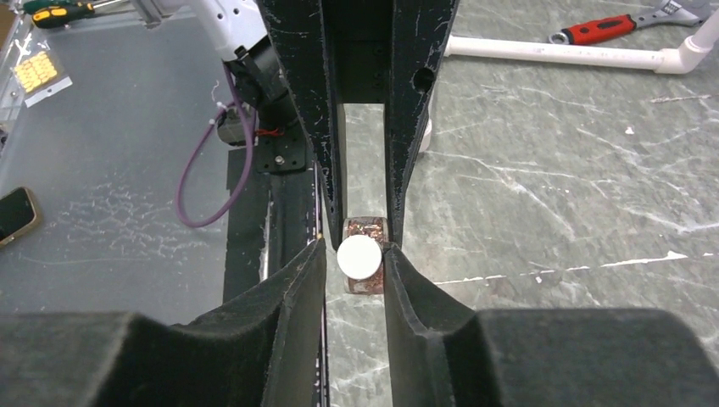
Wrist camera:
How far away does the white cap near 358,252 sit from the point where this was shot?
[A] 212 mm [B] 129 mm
B
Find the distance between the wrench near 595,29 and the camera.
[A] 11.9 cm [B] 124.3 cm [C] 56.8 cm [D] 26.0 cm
C
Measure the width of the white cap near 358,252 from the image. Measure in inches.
0.6 in.
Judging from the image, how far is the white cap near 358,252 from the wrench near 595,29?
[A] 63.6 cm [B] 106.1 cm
A
